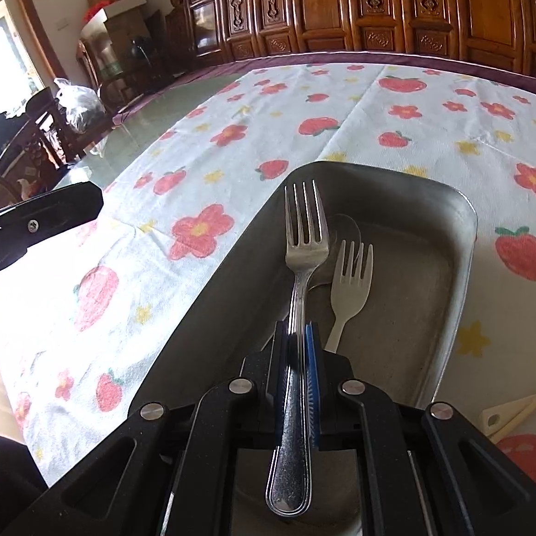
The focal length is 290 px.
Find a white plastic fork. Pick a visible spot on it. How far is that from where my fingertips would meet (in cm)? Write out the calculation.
Where the fingertips would meet: at (298, 339), depth ≈ 12.9 cm
White plastic fork: at (349, 290), depth ≈ 17.4 cm
Ahead = object depth - fingertip depth = 17.4 - 12.9 = 4.5 cm
Right of the fingertips ≈ 3.2 cm
Down from the fingertips ≈ -1.8 cm
Total distance = sqrt(ahead^2 + right^2 + down^2) = sqrt(4.5^2 + 3.2^2 + (-1.8)^2) = 5.8 cm
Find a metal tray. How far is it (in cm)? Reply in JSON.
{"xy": [419, 223], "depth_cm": 18.1}
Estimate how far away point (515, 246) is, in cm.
17.2
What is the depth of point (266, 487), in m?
0.122
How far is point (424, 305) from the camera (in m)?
0.166
